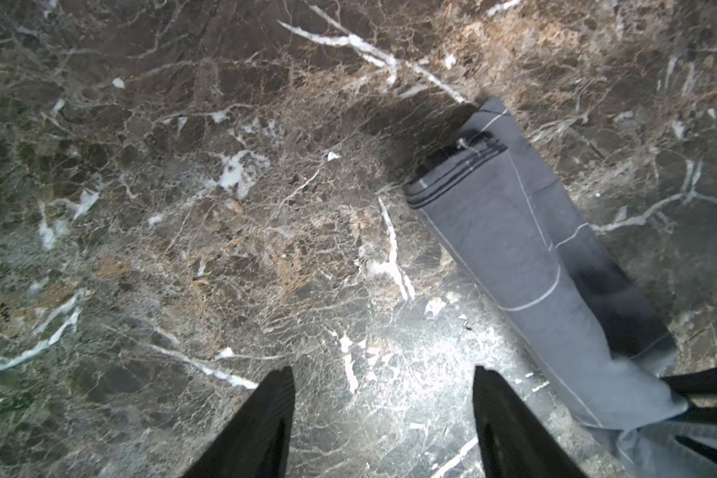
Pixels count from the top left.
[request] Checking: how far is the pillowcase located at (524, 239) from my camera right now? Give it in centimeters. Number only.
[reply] 16.2
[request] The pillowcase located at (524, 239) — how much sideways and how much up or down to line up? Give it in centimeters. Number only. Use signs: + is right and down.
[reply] [+7.2, -0.3]
